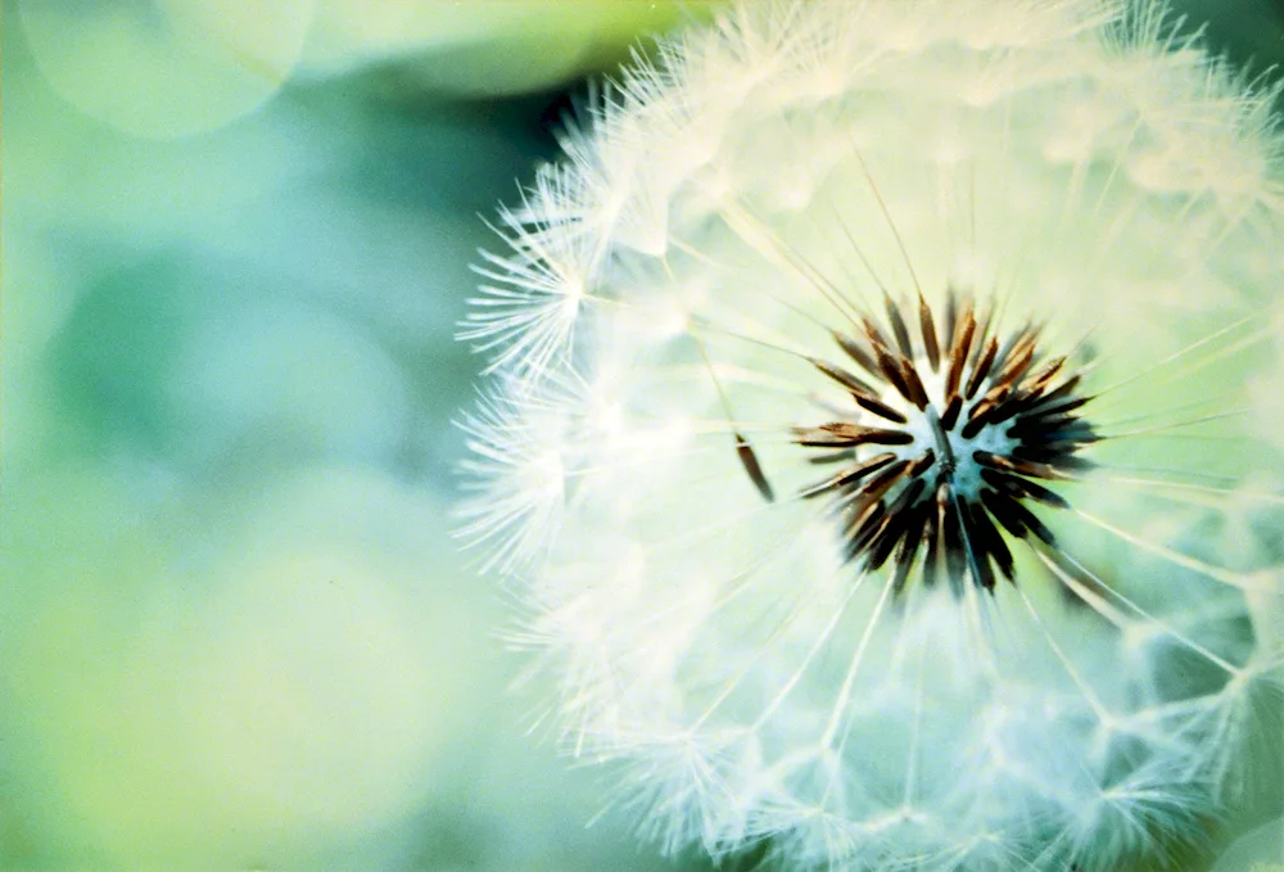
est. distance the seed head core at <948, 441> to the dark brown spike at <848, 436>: 4 mm
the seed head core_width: 13 mm
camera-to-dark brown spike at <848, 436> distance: 60 mm
